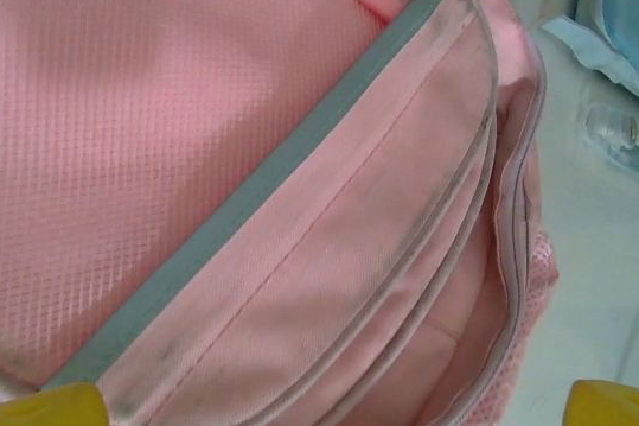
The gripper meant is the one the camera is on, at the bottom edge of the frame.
Which way and how far, on each of its three axes, should the hand travel to reach the slanting grey strip at (268, 186) in mm? A rough figure will do. Tell me briefly.
Answer: About 20 mm left, 23 mm up and 64 mm forward.
